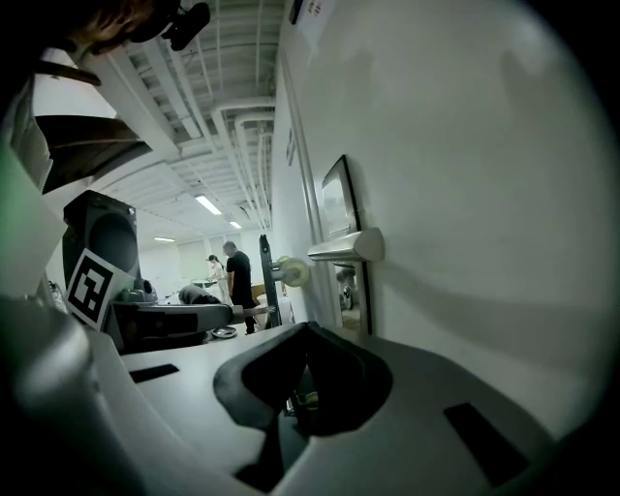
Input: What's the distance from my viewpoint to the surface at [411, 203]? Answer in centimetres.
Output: 11 cm
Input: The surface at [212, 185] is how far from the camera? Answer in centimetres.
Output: 236 cm
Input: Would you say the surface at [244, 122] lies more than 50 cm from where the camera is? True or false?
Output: true
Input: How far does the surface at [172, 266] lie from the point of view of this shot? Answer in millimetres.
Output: 4148 mm
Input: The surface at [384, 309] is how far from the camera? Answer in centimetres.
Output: 16 cm
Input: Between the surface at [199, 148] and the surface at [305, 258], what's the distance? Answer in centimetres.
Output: 173 cm
